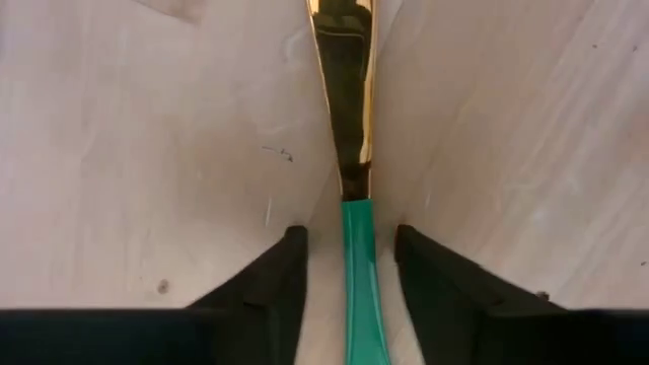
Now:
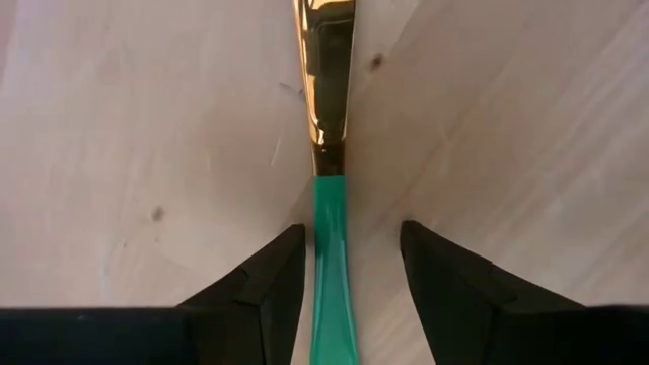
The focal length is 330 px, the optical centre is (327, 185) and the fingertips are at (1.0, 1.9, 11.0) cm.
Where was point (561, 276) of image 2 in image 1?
[552, 280]
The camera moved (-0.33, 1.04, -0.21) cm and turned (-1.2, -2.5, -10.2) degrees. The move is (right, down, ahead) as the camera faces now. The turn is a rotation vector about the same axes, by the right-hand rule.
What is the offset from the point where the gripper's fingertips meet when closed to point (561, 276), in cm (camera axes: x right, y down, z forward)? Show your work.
Same point in image 1: (552, 280)
Lens distortion: small
Corrected for the turn = (552, 280) rotated by (1.2, 2.5, 10.2) degrees = (551, 316)
Parallax in y = 316 - 276 = 40 px
Pixels from centre = 316 - 185 = 131 px
Depth = (focal length · move down - pixels from centre · move ahead) / parallax = (330 · 1.04 - 131 · (-0.21)) / 40 = (343.2 - (-27.51)) / 40 = 370.71 / 40 = 9.3 cm
Right of the camera ≈ 6.7 cm
Down from the camera ≈ 2.6 cm
Offset = (right, down, depth) - fingertips = (6.7, 2.6, 9.3) - (1.0, 1.9, 11.0) = (5.7, 0.7, -1.7) cm
Would closing now pinch that exact spot? no
